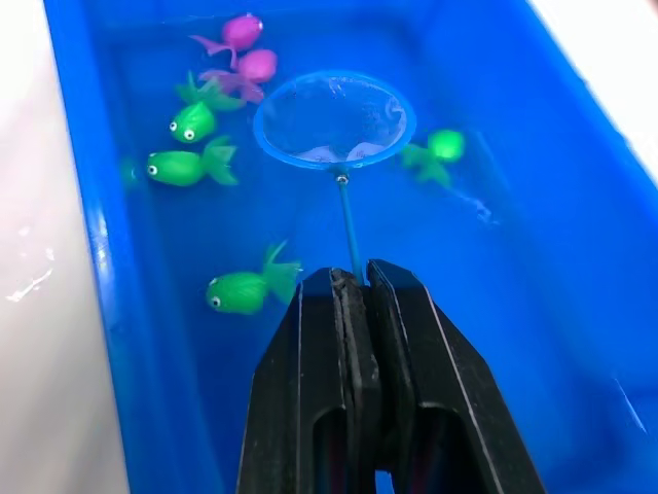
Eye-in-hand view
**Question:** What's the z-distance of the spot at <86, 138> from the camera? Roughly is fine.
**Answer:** 115 mm

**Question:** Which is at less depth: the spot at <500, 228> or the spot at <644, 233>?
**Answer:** the spot at <644, 233>

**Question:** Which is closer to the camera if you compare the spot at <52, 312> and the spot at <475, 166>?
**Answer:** the spot at <52, 312>

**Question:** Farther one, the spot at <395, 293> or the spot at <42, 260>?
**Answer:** the spot at <42, 260>

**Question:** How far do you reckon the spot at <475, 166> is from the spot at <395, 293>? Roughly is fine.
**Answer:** 184 mm

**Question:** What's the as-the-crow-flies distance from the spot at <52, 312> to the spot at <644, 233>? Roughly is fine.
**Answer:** 256 mm

